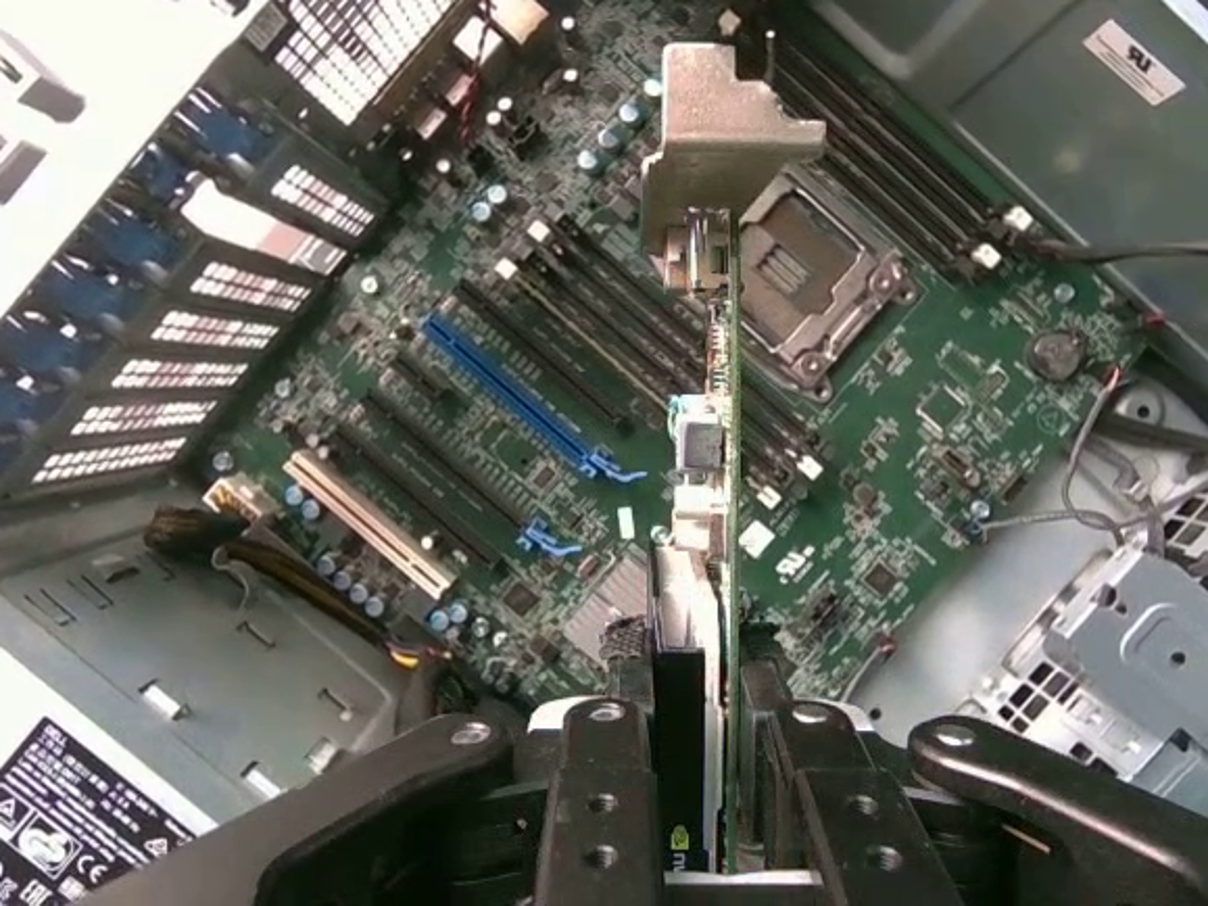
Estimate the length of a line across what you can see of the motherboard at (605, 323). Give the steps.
Real size ≈ 28.5 cm
Edges: (419, 185), (946, 578)
Apparent size = √((946 − 419)² + (578 − 185)²) = 657 px
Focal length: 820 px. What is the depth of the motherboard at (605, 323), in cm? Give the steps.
Distance from the camera = focal length × real size ÷ apparent size = 820 × 28.5 ÷ 657 = 35.6 cm
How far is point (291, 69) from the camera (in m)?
0.258
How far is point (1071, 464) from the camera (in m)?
0.339
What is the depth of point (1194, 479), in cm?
37.1
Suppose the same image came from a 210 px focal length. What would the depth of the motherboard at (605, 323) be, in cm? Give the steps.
Distance from the camera = focal length × real size ÷ apparent size = 210 × 28.5 ÷ 657 = 9.1 cm
